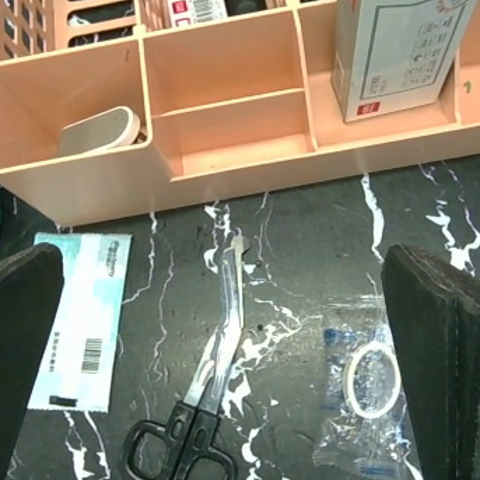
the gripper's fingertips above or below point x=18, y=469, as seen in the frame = above
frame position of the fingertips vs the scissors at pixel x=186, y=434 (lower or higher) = higher
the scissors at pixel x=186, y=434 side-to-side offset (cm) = left by 2.6
